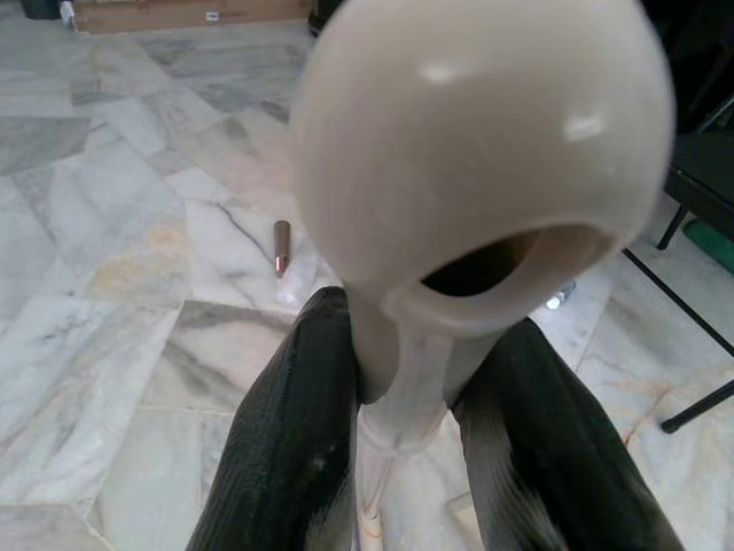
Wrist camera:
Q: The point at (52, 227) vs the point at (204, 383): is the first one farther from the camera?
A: yep
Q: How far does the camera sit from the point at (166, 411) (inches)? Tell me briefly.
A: The point at (166, 411) sits about 33.4 in away.
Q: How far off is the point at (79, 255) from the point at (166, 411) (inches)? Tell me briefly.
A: It comes to 19.0 in.
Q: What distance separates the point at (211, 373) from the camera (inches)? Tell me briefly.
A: It's roughly 35.7 in from the lens.
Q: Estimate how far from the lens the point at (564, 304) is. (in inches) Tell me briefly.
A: Roughly 44.7 in from the viewpoint.
